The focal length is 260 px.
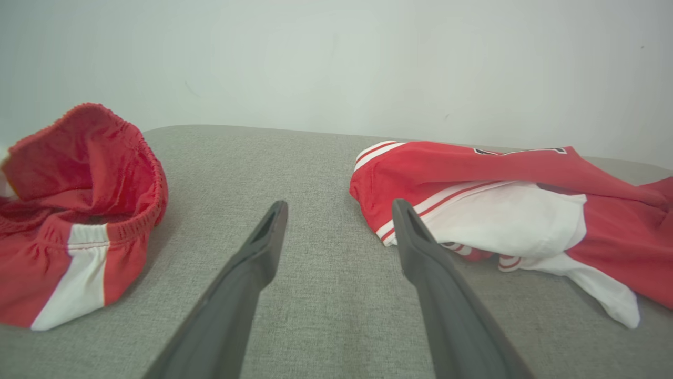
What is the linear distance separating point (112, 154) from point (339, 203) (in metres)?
0.202

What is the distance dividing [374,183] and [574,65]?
25.72 inches

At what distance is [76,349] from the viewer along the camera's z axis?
0.491ft

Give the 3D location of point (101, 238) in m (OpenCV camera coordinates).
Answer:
(-0.153, 0.023, 0.158)

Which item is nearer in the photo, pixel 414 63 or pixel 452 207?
pixel 452 207

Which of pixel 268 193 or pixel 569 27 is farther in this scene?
pixel 569 27

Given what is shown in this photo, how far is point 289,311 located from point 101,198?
0.552 ft

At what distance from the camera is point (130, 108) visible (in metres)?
0.615

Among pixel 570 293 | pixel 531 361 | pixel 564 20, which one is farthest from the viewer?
pixel 564 20

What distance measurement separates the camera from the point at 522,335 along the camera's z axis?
0.582 feet

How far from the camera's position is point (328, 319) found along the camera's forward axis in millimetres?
176

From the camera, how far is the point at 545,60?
1.773ft

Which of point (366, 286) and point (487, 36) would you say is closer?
point (366, 286)

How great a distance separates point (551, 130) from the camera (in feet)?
2.044

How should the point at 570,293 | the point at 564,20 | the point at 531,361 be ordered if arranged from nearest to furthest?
1. the point at 531,361
2. the point at 570,293
3. the point at 564,20

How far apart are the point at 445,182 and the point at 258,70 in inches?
20.51

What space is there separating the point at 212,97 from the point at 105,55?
0.252m

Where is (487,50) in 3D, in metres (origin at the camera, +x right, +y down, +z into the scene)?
(0.323, -0.327, 0.537)

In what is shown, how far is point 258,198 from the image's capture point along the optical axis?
0.884ft

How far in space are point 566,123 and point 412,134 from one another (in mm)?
381

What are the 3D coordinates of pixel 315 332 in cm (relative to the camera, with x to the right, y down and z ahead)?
(-1.5, 8.7, 16.9)

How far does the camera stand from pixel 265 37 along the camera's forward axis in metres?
0.535

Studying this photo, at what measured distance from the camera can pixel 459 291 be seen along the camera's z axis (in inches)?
2.64
